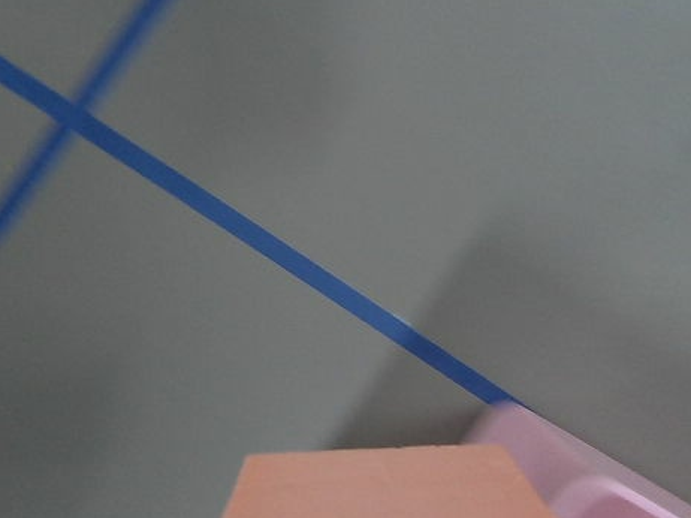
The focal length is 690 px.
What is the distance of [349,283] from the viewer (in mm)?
330

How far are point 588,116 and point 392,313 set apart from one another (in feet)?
0.429

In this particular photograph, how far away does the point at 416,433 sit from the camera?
1.141ft

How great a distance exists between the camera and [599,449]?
36.1 cm

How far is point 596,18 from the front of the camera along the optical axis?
12.50 inches

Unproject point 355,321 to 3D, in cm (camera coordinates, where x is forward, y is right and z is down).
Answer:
(33.4, 0.5, 3.0)

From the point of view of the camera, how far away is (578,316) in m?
0.345

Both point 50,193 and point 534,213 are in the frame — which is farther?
point 534,213

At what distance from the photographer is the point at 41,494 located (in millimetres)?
333

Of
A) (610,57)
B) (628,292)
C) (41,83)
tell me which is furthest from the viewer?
(628,292)

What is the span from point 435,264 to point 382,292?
29mm

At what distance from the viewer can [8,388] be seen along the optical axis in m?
0.321

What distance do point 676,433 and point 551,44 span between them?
0.685 feet

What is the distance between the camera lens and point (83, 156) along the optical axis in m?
0.304

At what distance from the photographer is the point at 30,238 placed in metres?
0.309

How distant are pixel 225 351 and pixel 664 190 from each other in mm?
225

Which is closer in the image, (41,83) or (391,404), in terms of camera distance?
(41,83)

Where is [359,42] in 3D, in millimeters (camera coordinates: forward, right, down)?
(308, 6, -97)

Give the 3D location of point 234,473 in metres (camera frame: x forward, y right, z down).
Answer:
(0.342, -0.055, 0.105)

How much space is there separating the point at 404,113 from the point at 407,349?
113mm

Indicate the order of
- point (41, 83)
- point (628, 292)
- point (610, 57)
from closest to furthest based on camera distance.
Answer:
1. point (41, 83)
2. point (610, 57)
3. point (628, 292)

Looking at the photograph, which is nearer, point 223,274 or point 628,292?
point 223,274

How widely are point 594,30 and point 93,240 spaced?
0.248 metres
